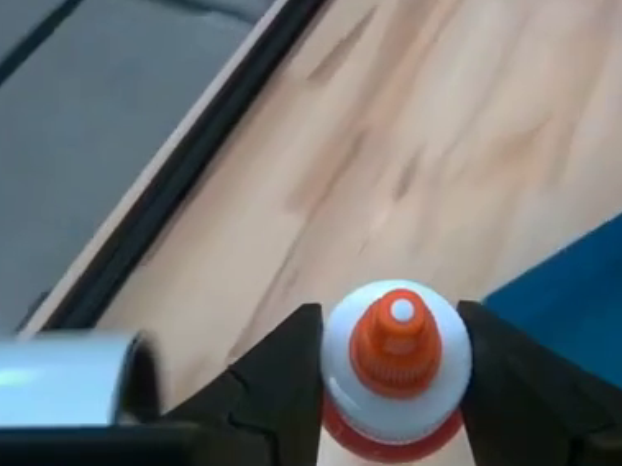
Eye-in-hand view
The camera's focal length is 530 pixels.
Can I get the width of the red-capped food coloring bottle at pixel (396, 345)? 25 mm
